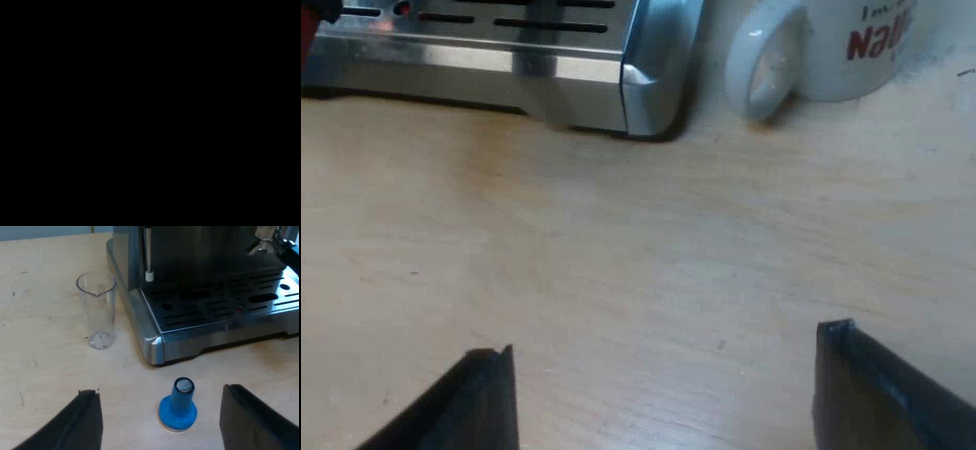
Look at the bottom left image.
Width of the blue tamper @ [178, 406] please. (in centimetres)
4.6

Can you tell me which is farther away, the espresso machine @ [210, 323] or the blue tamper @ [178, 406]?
espresso machine

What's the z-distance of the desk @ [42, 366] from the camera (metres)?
0.421

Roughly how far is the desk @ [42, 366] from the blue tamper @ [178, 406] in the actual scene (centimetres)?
21.3

